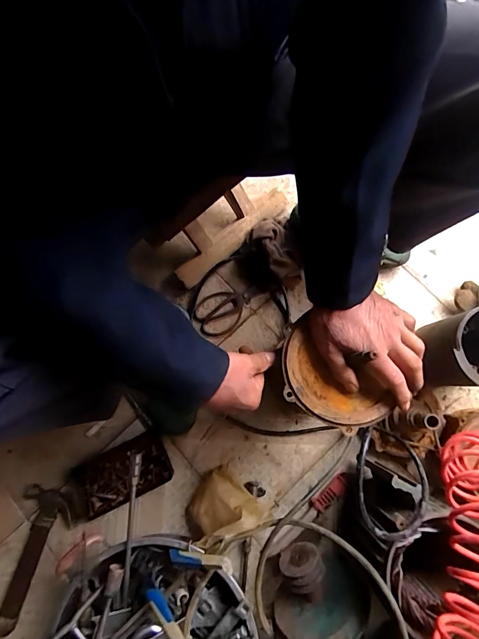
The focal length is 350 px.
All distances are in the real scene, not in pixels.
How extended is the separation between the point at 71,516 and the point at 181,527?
0.213m

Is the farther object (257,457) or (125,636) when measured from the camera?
(257,457)

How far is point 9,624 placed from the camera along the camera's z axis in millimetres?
665

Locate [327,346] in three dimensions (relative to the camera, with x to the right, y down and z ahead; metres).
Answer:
(0.104, 0.031, 0.414)

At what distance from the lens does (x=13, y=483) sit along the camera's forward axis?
69.9cm

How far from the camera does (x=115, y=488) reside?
684 mm

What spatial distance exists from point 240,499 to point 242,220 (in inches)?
21.85

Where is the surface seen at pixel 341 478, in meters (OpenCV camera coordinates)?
(0.202, 0.315, 0.690)

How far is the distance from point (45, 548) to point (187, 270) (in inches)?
24.65

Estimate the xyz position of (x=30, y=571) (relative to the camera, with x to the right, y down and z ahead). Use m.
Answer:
(-0.413, 0.497, 0.688)

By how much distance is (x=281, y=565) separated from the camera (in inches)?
22.80

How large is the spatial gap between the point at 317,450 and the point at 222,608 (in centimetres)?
31.3

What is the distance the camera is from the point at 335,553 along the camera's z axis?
2.174 ft

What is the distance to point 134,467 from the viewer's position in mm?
541

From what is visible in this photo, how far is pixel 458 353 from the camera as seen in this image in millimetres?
567

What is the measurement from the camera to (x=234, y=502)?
610 mm

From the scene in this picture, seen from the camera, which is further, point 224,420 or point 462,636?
point 224,420

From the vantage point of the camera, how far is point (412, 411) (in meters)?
0.637

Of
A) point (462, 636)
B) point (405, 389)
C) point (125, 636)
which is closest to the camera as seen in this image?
point (405, 389)

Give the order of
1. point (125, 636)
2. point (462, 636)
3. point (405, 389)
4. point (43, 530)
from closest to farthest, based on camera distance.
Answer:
point (405, 389), point (462, 636), point (125, 636), point (43, 530)

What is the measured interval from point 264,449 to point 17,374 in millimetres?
515

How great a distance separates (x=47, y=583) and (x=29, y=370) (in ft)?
2.017
